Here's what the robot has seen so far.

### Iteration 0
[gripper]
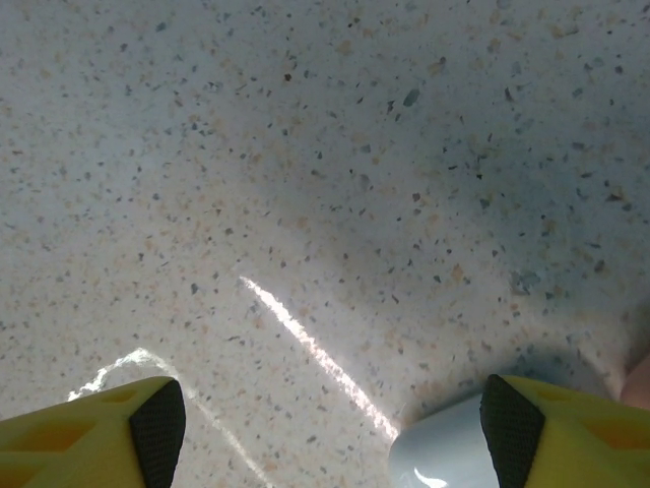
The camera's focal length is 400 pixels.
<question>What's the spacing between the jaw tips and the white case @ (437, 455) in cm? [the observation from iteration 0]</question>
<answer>about 5.9 centimetres</answer>

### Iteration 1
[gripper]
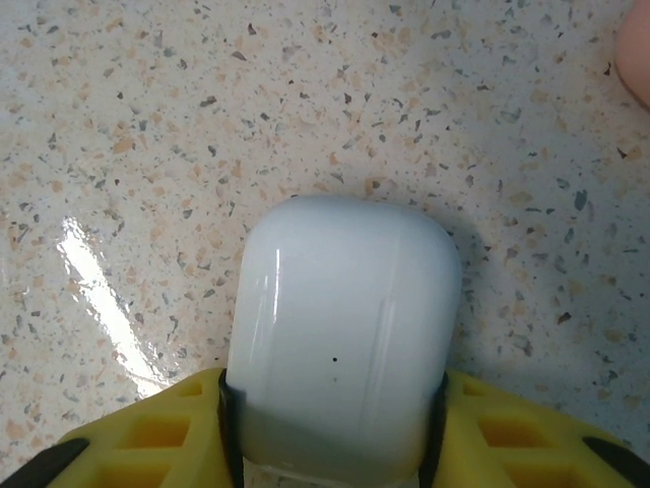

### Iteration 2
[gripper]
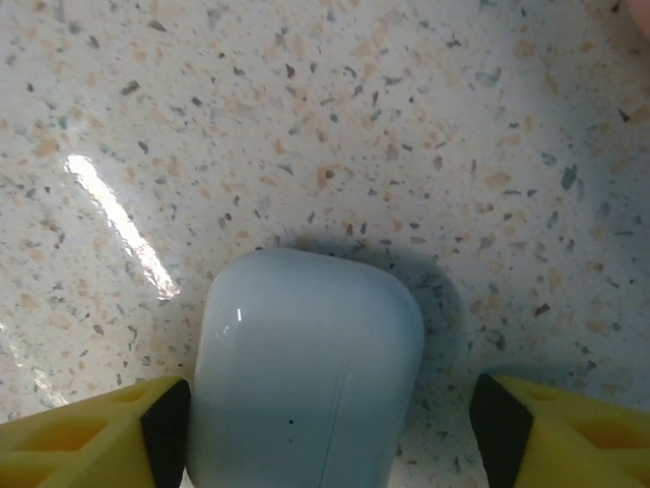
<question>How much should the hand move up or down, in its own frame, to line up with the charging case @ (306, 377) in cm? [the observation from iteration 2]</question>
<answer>up 1.6 centimetres</answer>
